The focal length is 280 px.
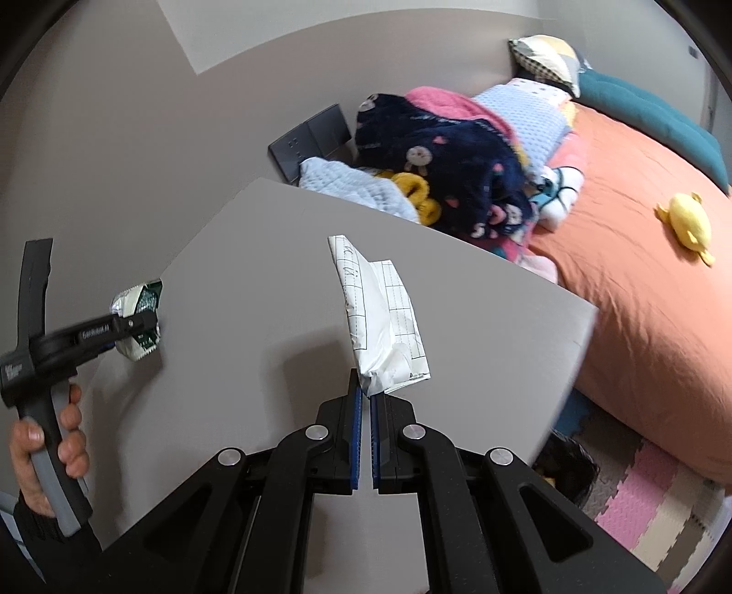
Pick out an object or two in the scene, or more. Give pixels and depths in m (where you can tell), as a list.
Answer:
- grey table (256, 255): 0.308 m
- folded paper (379, 315): 0.128 m
- foam mat (641, 479)

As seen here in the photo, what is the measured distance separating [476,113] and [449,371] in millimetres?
484

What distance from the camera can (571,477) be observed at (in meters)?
0.499

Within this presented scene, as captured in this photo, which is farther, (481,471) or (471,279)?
(471,279)

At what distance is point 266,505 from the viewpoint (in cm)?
4.9

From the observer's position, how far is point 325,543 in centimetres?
14.1

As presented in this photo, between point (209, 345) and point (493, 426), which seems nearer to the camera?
point (493, 426)

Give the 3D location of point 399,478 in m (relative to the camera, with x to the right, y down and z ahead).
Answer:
(0.009, 0.046, 0.065)

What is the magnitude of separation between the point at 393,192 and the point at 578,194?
575mm

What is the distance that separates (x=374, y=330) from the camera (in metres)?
0.121

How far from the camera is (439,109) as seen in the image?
1.297ft

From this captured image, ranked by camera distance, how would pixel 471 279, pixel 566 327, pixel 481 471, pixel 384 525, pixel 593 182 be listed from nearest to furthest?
pixel 481 471
pixel 384 525
pixel 566 327
pixel 471 279
pixel 593 182

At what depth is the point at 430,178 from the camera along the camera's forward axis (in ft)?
1.258

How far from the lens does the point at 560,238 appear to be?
51.1cm

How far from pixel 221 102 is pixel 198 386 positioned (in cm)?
39.8

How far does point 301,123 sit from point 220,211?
21.6cm

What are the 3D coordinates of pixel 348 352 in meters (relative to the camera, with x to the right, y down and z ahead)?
(-0.014, 0.034, 0.215)

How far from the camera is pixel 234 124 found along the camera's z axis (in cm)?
33.8
